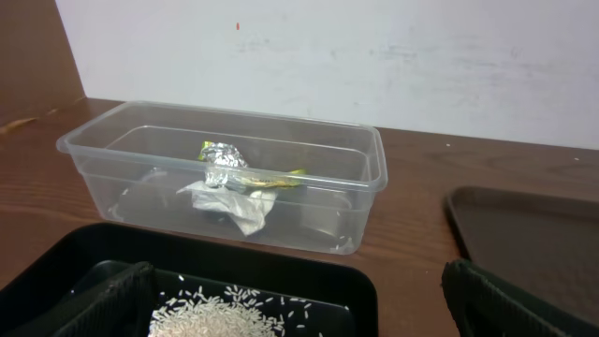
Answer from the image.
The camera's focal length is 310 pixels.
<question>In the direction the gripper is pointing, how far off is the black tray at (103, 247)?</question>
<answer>approx. 6.1 in</answer>
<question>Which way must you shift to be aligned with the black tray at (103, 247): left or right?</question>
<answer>left</answer>
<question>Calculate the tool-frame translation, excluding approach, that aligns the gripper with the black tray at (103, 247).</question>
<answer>left: 7.4 in, then down: 4.8 in</answer>
